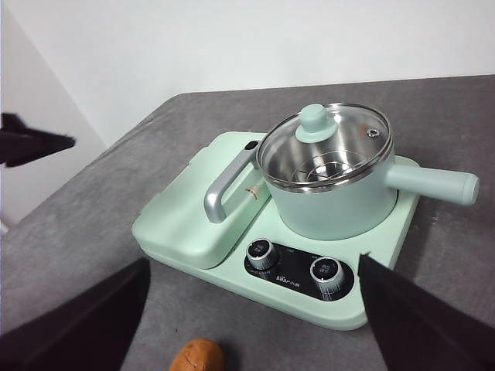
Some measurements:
[request] Give me the position of the lid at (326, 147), taking the gripper's closed fingertip point as the reference, in cm along the camera axes (x right, y down, z forward).
[reply] [8.0, -7.1, 26.7]
[request] Locate the potato in 3D relative to the camera. Output x, y, z in cm, where the axes are x right, y down, z forward.
[reply] [-5.6, 18.0, 36.8]
